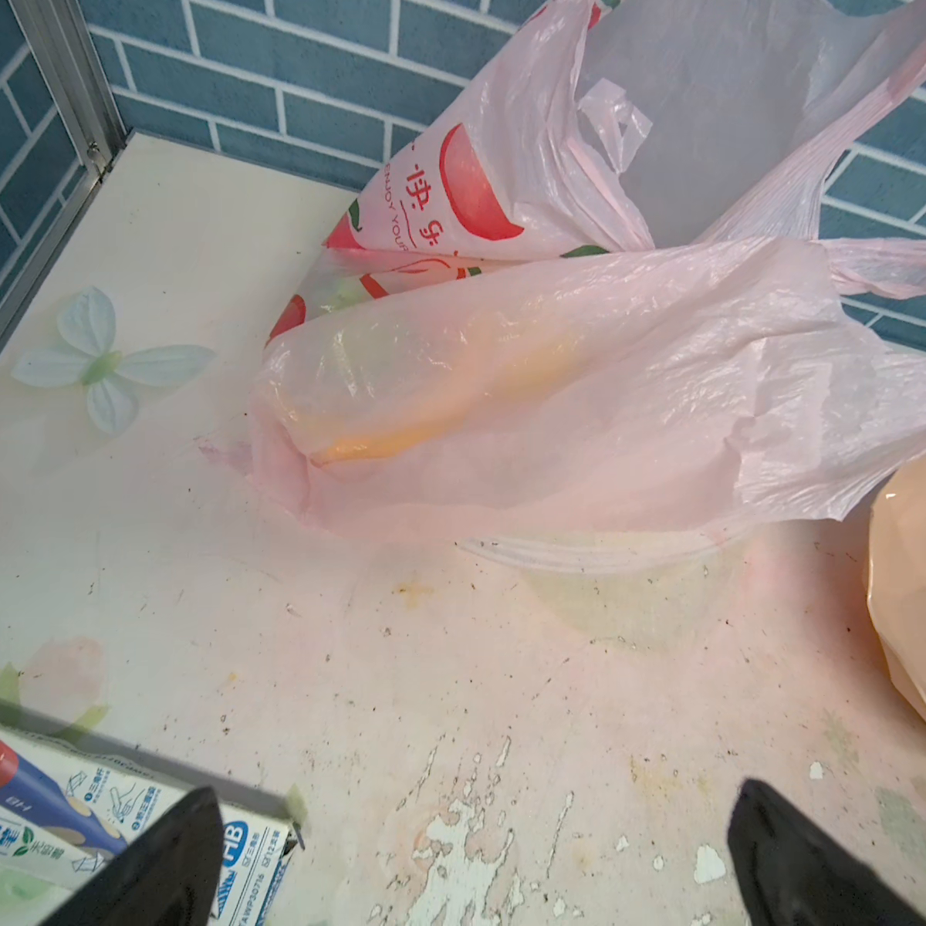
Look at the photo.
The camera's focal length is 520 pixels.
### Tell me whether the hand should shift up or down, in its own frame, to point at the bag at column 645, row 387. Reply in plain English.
To aim directly at the bag at column 645, row 387, the end effector must shift, in its own frame, up.

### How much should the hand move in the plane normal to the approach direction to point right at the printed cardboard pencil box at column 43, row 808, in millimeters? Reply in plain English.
To line the gripper up with the printed cardboard pencil box at column 43, row 808 in its own frame, it should move 203mm to the left and 142mm down.

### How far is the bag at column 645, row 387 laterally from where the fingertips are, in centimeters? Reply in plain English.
Measured sideways from the fingers, the position of the bag at column 645, row 387 is 7.4cm to the right.

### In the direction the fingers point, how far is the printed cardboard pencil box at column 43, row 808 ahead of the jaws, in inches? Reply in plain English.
In the gripper's forward direction, the gap from the tips to the printed cardboard pencil box at column 43, row 808 measures 3.7in.

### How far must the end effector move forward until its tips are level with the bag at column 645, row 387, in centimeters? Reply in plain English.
In the gripper's forward direction, the gap from the tips to the bag at column 645, row 387 measures 16.2cm.

